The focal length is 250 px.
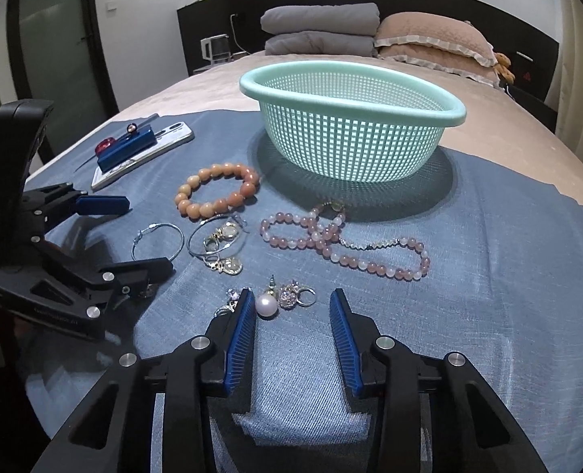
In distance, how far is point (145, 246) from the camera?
0.168 meters

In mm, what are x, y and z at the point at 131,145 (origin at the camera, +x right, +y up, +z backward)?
(-215, 122, -267)

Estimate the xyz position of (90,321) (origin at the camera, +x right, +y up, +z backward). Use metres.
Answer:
(-0.091, -0.039, -0.081)

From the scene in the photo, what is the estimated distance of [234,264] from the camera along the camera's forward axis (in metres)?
0.153

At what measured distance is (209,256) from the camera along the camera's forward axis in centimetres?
15.8

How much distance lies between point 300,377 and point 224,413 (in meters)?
0.041

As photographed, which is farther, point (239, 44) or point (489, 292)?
point (239, 44)

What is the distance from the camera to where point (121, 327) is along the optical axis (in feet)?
0.396

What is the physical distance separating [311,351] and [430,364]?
0.060m

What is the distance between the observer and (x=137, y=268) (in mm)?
130

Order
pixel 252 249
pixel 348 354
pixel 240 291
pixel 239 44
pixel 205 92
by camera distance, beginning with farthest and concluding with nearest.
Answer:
pixel 239 44 > pixel 205 92 > pixel 252 249 > pixel 240 291 > pixel 348 354

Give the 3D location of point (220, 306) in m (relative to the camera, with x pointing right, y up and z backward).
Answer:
(-0.040, -0.040, -0.133)

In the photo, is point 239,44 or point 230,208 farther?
point 239,44

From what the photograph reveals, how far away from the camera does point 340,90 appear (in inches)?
10.79

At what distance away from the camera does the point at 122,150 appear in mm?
263

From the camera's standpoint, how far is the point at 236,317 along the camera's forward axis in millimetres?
95

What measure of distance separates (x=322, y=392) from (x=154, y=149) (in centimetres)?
32.2

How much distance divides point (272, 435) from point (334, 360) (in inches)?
1.85

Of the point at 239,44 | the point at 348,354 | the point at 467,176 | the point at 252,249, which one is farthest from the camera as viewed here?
the point at 239,44

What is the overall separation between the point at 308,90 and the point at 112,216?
264 mm

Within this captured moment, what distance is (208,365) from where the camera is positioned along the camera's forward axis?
2.70 inches

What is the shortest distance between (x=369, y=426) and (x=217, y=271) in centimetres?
12.3

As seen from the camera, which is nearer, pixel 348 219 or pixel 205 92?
pixel 348 219
